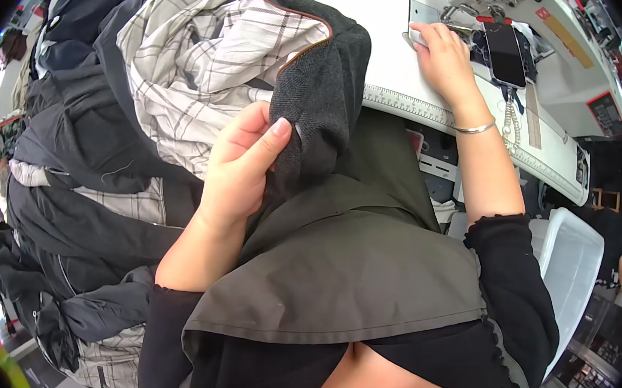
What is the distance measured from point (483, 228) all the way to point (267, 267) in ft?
0.948

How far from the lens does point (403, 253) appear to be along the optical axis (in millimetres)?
198

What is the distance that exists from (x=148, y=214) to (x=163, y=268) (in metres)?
0.124

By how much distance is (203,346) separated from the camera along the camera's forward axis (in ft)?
0.503

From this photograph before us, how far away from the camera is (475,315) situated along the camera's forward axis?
0.456 feet

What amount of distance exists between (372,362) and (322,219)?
8.34 inches

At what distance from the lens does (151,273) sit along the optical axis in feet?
0.911

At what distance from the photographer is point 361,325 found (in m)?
0.166

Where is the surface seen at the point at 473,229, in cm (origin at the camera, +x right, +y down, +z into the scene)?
(23.0, 4.9, 26.5)

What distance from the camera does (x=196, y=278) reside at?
0.232 m

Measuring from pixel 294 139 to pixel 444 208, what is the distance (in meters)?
1.025

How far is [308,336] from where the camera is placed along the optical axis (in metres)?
0.158

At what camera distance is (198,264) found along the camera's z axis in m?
0.225

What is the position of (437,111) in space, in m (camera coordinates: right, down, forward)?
(0.191, -0.127, 0.298)

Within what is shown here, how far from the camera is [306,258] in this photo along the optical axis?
20.8 centimetres

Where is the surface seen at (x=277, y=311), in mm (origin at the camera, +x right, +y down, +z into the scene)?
(-27, 95, 168)
